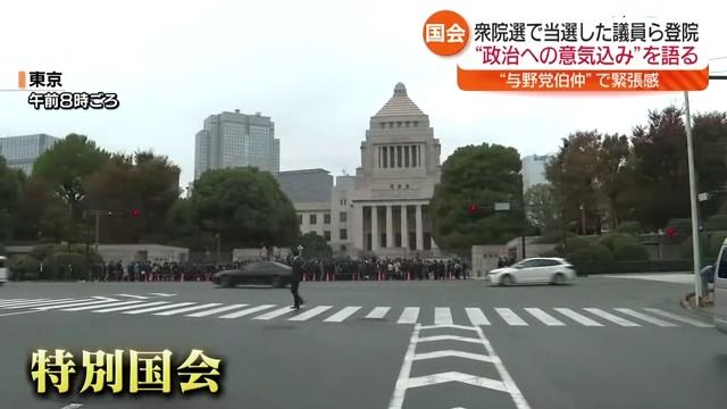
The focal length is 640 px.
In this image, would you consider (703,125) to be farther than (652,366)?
Yes

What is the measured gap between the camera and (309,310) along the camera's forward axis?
18188 millimetres

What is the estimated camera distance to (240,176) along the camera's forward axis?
71438 mm

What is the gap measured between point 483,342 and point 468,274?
36.4 metres

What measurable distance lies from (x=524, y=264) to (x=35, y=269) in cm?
3442

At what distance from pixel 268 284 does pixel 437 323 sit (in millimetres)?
17798

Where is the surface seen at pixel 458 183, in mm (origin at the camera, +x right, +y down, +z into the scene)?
(10121, -2242, 68750)

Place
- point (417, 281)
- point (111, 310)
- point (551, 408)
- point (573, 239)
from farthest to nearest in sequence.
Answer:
point (573, 239)
point (417, 281)
point (111, 310)
point (551, 408)

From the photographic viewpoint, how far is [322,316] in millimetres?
16547

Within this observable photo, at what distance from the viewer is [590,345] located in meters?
11.1

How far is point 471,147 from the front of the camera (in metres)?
71.5

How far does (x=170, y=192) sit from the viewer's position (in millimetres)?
67125

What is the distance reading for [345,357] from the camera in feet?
32.1

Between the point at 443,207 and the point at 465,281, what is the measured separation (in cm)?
3007

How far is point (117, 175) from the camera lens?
2514 inches

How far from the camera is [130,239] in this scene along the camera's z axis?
65.9m

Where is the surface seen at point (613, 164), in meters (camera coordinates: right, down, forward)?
(21.99, -3.54, 56.56)

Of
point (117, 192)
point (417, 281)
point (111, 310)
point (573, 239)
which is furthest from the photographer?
point (117, 192)

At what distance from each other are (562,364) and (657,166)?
4887cm

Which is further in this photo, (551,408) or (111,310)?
(111,310)

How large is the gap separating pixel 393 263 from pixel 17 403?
3749 cm

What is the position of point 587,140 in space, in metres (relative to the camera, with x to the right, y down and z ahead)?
(19.54, -5.59, 56.12)
